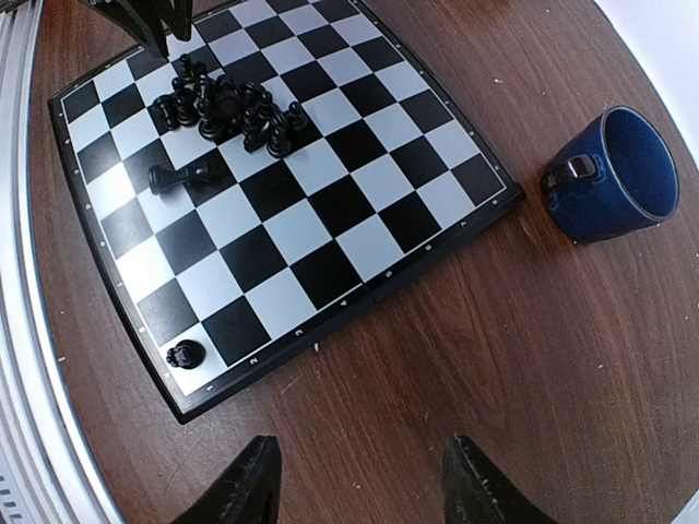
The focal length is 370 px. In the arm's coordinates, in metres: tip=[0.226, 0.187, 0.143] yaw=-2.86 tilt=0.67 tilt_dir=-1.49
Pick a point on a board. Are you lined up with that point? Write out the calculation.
Board: pixel (329, 217)
Where the gripper would land if lowered vertically: (327, 397)
Offset right in the picture ≈ 0.000 m
Offset up in the picture ≈ 0.111 m
Picture right, in the arm's axes = (cos(yaw), sin(yaw)) = (cos(-2.86), sin(-2.86)) = (-0.961, -0.278)
Picture up, in the arm's axes = (-sin(yaw), cos(yaw)) = (0.278, -0.961)
Move = offset right * picture right + offset up * picture up = 0.000 * (-0.961, -0.278) + 0.111 * (0.278, -0.961) = (0.031, -0.107) m
Goal = tip + move = (0.226, 0.187) + (0.031, -0.107) = (0.257, 0.080) m
Distance to move = sqrt(0.031^2 + (-0.107)^2) = 0.111 m
Lined up (within 0.02 m)? 0.111 >= 0.02, so no
